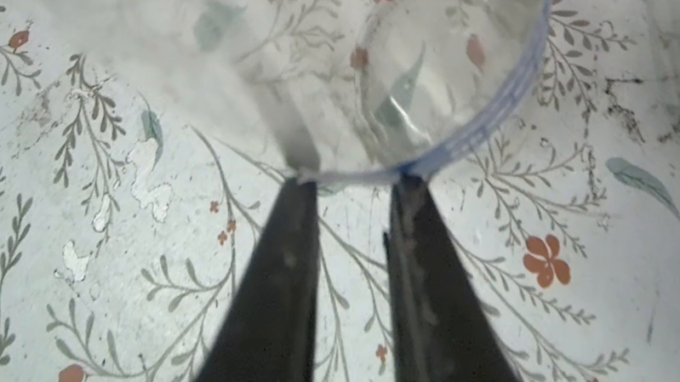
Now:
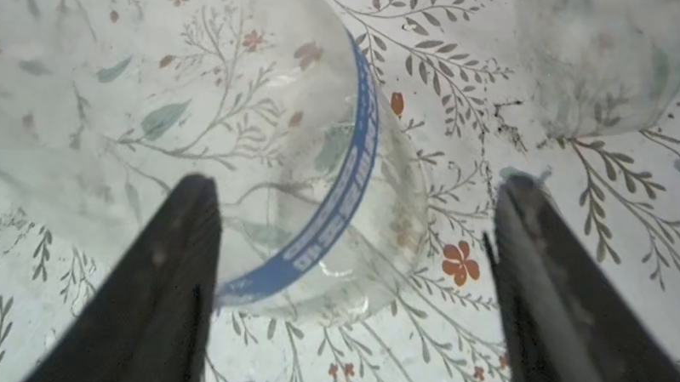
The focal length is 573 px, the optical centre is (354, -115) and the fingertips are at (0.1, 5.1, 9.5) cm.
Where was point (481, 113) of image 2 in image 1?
[587, 86]
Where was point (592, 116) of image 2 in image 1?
out of view
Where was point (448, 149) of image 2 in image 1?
[542, 122]
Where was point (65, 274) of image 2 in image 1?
[88, 184]
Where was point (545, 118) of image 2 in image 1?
[672, 107]
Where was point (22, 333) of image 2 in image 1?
[40, 237]
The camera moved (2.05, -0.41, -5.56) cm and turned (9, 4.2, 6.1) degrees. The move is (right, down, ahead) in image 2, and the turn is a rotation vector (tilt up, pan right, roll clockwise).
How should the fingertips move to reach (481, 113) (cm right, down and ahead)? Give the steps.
Match in image 1: (587, 86)
Lens distortion: small
Corrected for the turn = (587, 86) rotated by (-9, -4.2, -6.1) degrees = (578, 160)
Shift in x = 578 - 481 = 97 px
Pixels from centre = 578 - 354 = 224 px
Depth = (focal length * move right - pixels from centre * move ahead) / shift = (573 * 2.05 - 224 * (-5.56)) / 97 = (1174.65 - (-1245.44)) / 97 = 2420.09 / 97 = 24.9 cm
Right of the camera ≈ 5.5 cm
Down from the camera ≈ 9.3 cm
From the fingertips = (right, down, depth) - fingertips = (5.5, 9.3, 24.9) - (0.1, 5.1, 9.5) = (5.4, 4.2, 15.4) cm
Is that point where the fingertips would close? no
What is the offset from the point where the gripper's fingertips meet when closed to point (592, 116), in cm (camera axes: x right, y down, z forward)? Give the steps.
Match in image 1: out of view, so can't triangulate
Estimated depth ≈ 21.5 cm
Right of the camera ≈ 9.0 cm
Down from the camera ≈ 8.1 cm
From the fingertips = (right, down, depth) - fingertips = (9.0, 8.1, 21.5) - (0.1, 5.1, 9.5) = (8.9, 3.0, 12.0) cm
Is that point where the fingertips would close? no
